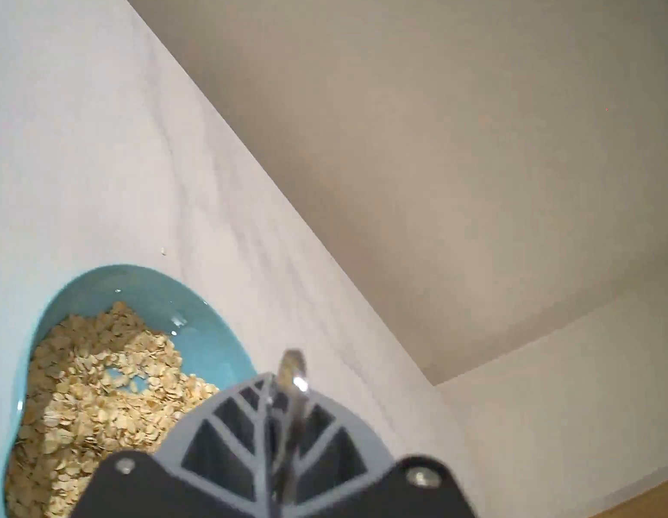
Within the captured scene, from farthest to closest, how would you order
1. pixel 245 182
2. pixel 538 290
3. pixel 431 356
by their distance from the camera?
1. pixel 431 356
2. pixel 538 290
3. pixel 245 182

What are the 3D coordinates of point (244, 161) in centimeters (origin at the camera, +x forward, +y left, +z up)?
(77.0, 16.1, 18.3)

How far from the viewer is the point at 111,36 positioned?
21.18 inches

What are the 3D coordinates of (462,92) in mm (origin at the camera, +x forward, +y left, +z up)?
(937, -289, 368)

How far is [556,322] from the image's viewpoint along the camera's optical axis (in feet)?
4.547

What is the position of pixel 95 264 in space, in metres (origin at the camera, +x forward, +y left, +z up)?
(0.305, 0.185, -0.004)

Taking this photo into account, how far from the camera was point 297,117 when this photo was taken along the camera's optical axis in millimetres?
930

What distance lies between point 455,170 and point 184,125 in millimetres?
679

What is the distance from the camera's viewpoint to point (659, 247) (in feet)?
4.076

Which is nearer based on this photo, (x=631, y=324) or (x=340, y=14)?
(x=340, y=14)

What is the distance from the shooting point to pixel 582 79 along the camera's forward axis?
3.073ft

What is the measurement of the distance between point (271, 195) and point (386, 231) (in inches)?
16.31

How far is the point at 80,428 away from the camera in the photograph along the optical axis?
0.202 metres

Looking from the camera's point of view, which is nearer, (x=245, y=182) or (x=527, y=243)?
(x=245, y=182)

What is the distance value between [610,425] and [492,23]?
1.064 m

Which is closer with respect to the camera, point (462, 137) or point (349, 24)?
point (349, 24)

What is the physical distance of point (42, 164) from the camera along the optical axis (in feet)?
0.996

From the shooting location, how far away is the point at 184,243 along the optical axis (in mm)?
439

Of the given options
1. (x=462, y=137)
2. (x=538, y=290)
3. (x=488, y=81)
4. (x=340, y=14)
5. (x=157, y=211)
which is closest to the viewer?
(x=157, y=211)

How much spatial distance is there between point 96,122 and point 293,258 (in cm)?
39.8

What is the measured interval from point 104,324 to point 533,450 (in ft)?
4.197

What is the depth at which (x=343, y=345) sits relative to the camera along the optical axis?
0.736m

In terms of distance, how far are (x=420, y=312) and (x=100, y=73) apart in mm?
1080
